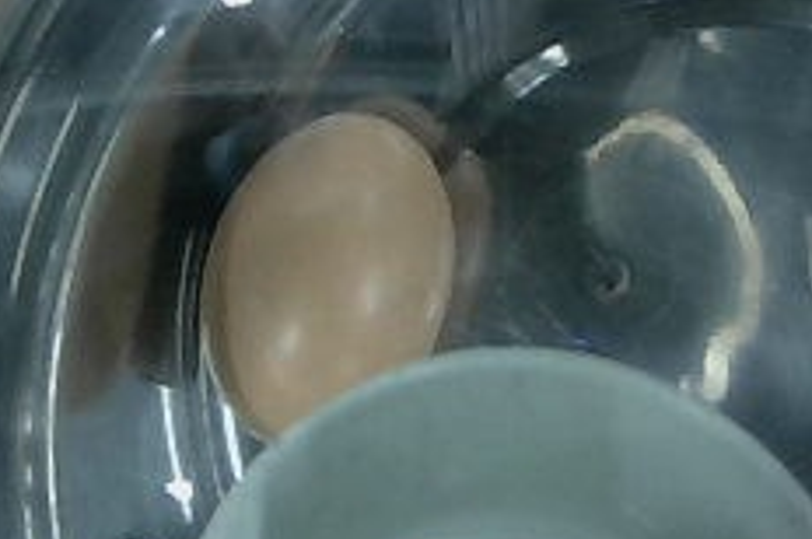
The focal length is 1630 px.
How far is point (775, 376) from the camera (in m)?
0.28
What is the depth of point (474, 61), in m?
0.27
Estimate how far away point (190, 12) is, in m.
0.24
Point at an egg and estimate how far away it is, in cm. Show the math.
Pixel: (334, 239)
Opposite edges: (204, 326), (445, 197)
Span in pixels = sqrt((445 - 204)^2 + (326 - 197)^2) = 273 px
True span ≈ 4.6 cm
Distance from the camera = focal length * true span / span in pixels = 1630 * 4.6 / 273 = 27.5 cm
